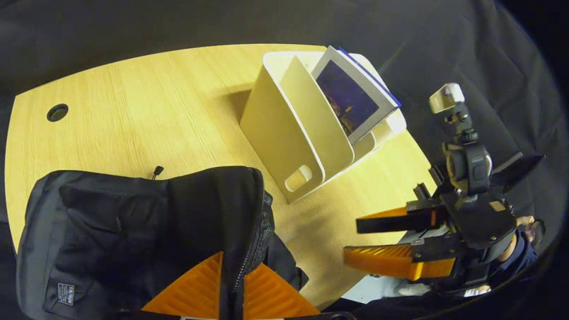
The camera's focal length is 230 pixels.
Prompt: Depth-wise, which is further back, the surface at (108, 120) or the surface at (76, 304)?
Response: the surface at (108, 120)

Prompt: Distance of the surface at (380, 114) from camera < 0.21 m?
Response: nope

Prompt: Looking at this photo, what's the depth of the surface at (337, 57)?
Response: around 0.361 m

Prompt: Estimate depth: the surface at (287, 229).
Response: around 0.413 m

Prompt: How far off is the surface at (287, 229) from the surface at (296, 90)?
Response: around 0.295 m

